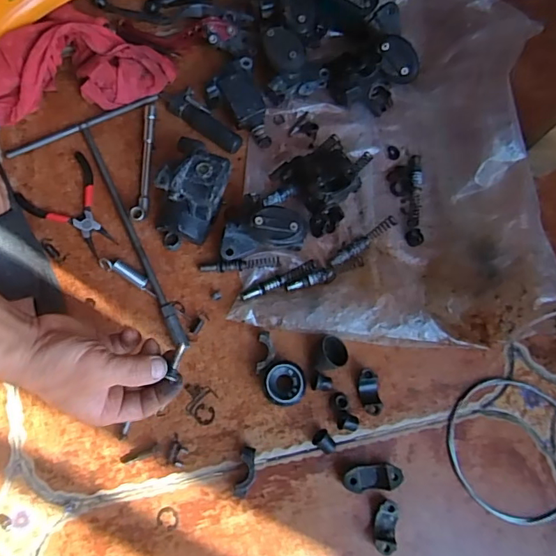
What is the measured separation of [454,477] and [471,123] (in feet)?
1.158

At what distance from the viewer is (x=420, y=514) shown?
47.5cm

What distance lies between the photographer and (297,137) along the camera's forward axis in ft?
1.804

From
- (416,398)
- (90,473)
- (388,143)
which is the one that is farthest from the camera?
(388,143)

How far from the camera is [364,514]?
0.470 m

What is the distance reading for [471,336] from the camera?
1.647ft

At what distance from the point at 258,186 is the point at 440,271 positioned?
0.211 meters

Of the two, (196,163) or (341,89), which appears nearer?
(196,163)

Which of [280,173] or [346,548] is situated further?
[280,173]

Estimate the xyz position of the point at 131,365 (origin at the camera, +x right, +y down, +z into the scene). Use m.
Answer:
(-0.110, 0.065, 0.360)

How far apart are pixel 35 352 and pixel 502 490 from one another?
430mm

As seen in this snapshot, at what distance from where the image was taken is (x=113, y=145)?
1.738ft

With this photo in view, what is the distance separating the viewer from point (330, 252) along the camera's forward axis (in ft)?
1.712

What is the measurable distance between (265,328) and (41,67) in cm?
37.4

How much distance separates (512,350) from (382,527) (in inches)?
8.48

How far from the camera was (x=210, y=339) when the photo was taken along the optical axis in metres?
0.491

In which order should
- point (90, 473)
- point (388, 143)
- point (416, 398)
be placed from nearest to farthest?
point (90, 473) < point (416, 398) < point (388, 143)

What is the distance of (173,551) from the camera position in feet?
1.450

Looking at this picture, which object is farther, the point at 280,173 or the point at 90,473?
the point at 280,173

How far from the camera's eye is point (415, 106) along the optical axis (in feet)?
1.833

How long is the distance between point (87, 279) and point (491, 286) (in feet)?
1.304

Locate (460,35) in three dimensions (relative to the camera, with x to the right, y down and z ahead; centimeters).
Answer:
(20.0, -26.8, 54.2)

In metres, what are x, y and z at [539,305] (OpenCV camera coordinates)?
(0.236, 0.024, 0.468)
